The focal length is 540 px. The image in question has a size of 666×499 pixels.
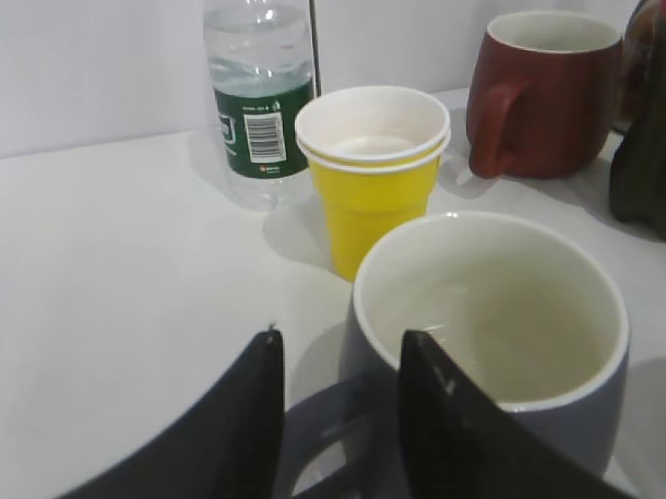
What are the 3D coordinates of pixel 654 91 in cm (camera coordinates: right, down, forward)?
(15.7, -7.8, 26.4)

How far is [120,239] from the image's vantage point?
0.319m

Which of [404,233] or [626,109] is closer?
[404,233]

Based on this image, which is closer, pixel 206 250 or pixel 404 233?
pixel 404 233

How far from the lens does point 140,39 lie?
37.6 centimetres

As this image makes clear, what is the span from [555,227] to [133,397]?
0.777 ft

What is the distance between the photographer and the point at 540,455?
73mm

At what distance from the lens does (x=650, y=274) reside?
0.277 metres

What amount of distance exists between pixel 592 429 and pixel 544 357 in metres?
0.053

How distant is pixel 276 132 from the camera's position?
29.9 centimetres

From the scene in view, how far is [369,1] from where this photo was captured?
0.402 meters

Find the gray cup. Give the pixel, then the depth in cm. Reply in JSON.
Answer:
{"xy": [491, 333], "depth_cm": 21.3}

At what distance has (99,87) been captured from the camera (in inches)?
15.31

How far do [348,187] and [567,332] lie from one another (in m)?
0.104

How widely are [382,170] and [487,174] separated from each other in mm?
123

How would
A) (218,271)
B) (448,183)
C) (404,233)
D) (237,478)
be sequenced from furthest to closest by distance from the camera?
(448,183) > (218,271) > (404,233) > (237,478)

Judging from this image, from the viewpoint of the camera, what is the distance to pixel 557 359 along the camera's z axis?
0.188 m

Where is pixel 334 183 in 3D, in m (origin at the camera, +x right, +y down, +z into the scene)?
(0.001, -0.029, 0.237)
